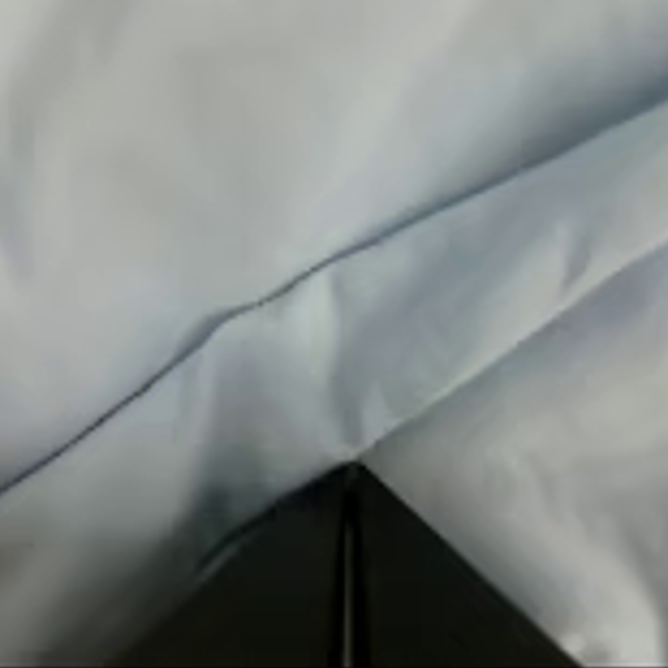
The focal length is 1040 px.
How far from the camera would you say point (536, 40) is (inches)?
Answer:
Approximately 5.6 in
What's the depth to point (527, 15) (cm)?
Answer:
Approximately 14.1 cm
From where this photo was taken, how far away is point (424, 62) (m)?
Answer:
Approximately 0.140 m
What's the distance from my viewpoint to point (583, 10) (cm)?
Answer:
Approximately 14.3 cm
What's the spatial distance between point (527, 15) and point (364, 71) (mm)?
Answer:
Approximately 24 mm
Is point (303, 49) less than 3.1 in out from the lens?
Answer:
No
